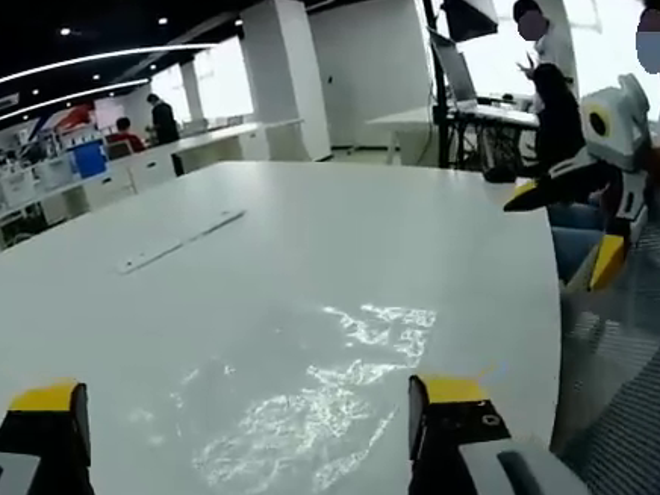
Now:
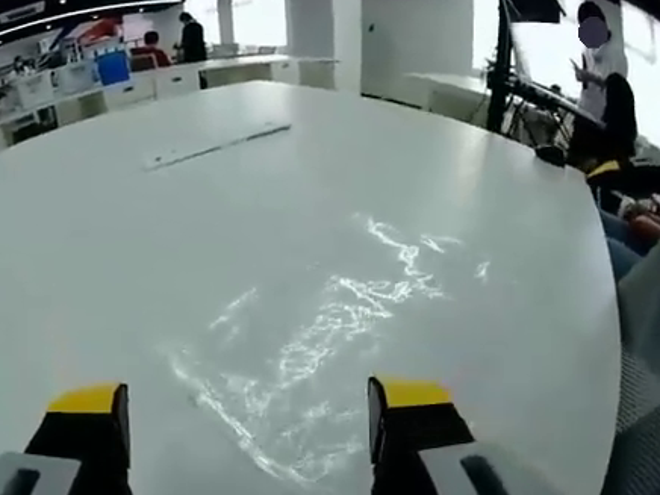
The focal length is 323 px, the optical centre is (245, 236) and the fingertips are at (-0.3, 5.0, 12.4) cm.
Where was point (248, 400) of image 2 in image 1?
[222, 461]
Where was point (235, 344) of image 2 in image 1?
[207, 411]
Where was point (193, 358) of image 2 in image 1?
[168, 425]
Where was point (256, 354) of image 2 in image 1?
[227, 419]
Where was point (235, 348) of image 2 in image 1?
[207, 415]
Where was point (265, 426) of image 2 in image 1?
[241, 483]
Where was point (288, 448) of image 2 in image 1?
out of view
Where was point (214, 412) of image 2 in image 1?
[191, 474]
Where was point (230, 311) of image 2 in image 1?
[199, 381]
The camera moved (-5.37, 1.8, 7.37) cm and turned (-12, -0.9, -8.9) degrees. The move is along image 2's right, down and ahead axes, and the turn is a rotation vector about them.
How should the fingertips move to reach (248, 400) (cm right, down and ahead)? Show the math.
Match in image 1: (222, 461)
Lens distortion: too large to triangulate
Depth by eye ~ 15.6 cm
Right of the camera ~ 0.1 cm
Down from the camera ~ 8.7 cm
From the fingertips = (right, down, depth) - fingertips = (0.1, 8.7, 15.6) - (-0.3, 5.0, 12.4) = (0.4, 3.7, 3.2) cm
Would closing now pinch that exact spot? no
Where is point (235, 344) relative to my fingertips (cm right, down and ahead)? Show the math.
Match in image 1: (207, 411)
Lens distortion: too large to triangulate
Depth by eye ~ 18.8 cm
Right of the camera ~ -0.6 cm
Down from the camera ~ 6.5 cm
From the fingertips = (right, down, depth) - fingertips = (-0.6, 6.5, 18.8) - (-0.3, 5.0, 12.4) = (-0.3, 1.5, 6.4) cm
Would closing now pinch that exact spot? no
